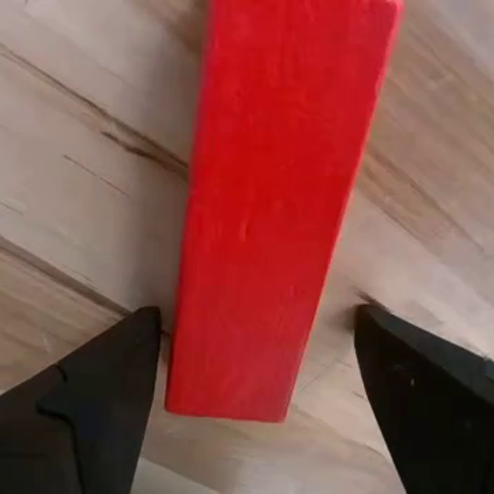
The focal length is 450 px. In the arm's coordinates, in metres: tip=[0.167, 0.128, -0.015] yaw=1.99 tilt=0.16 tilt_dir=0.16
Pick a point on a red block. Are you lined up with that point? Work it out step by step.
Red block: pixel (281, 206)
Going straight down, the gripper lands at: (260, 324)
Error right in the image ~ 0.001 m
Error up in the image ~ 0.038 m
Image right, in the arm's axes = (cos(yaw), sin(yaw)) = (cos(1.99), sin(1.99)) = (-0.407, 0.913)
Image up, in the arm's axes = (-sin(yaw), cos(yaw)) = (-0.913, -0.407)
Move = error right * image right + error up * image up = 0.001 * (-0.407, 0.913) + 0.038 * (-0.913, -0.407) = (-0.035, -0.015) m
Target = tip + move = (0.167, 0.128) + (-0.035, -0.015) = (0.132, 0.113) m
Length of the move = sqrt((-0.035)**2 + (-0.015)**2) = 0.038 m
Lined up (within 0.02 m)? 0.038 >= 0.02, so no
